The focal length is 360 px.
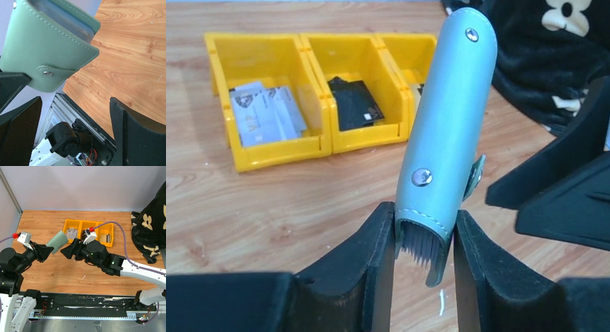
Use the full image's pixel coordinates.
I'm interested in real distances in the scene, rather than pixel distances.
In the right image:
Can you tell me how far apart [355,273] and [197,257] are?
15.59 inches

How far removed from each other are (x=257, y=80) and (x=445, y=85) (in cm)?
48.1

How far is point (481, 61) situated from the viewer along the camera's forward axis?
0.14m

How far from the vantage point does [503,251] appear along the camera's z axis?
91 millimetres

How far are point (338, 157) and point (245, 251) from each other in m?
0.18

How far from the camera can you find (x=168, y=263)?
40.5cm

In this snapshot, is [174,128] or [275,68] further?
[275,68]

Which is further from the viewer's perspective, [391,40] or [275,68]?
[391,40]

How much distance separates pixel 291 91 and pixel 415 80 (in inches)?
8.98

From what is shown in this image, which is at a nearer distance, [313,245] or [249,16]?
[313,245]

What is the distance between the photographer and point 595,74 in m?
0.65

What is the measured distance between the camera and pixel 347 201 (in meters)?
0.50

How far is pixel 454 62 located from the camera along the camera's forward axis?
0.14 meters

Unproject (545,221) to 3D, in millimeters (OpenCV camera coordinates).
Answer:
(71, 25, 158)

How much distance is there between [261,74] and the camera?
21.93 inches

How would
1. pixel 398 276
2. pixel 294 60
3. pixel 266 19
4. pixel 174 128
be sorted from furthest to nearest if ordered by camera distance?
pixel 266 19 → pixel 294 60 → pixel 174 128 → pixel 398 276

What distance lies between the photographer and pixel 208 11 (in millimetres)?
618

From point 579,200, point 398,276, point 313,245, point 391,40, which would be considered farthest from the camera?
point 391,40

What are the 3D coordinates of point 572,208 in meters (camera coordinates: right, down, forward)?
(0.084, 0.019, 0.156)

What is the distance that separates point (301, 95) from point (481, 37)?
42.1 centimetres

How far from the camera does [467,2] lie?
903 millimetres

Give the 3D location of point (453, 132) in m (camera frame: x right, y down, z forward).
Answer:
(0.024, -0.012, 0.131)

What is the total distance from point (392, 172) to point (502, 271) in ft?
1.55
